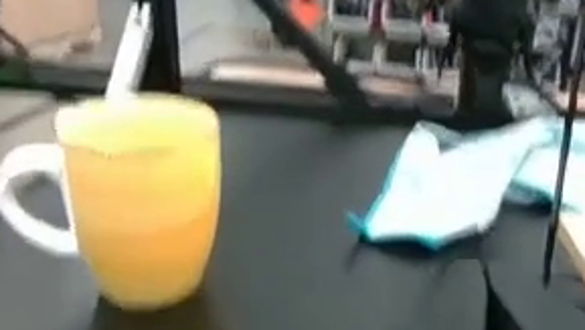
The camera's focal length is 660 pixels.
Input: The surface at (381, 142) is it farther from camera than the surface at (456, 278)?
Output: Yep
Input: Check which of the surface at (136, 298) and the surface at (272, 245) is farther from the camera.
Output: The surface at (272, 245)
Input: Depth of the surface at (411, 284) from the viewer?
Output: Roughly 41.5 centimeters
